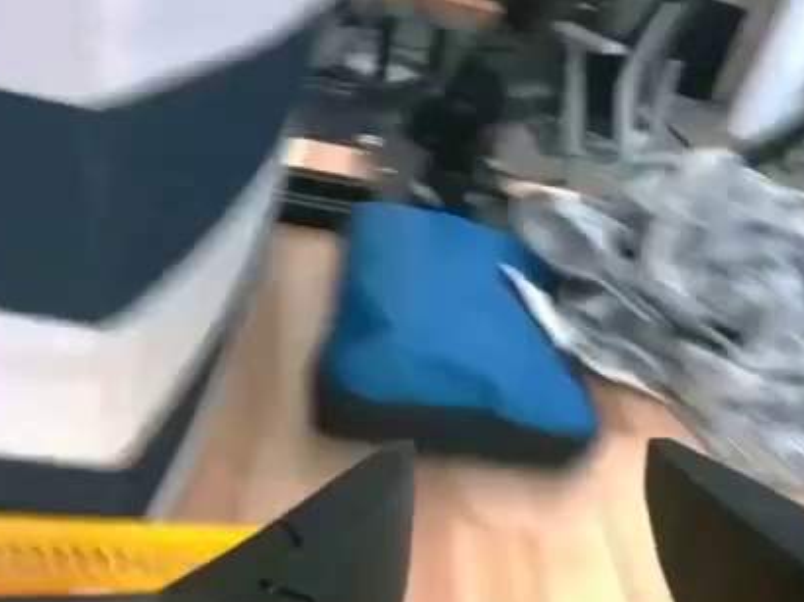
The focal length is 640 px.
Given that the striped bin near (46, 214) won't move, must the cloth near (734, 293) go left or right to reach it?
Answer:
Left
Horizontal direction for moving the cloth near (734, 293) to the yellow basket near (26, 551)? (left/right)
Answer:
Left
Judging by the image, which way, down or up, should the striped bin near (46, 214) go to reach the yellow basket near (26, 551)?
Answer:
Down
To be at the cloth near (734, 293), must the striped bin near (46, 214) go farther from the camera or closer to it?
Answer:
Farther
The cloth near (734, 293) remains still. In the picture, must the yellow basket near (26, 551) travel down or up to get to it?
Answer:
Up
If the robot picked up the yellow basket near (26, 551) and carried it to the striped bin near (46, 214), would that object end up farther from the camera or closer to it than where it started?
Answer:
Closer
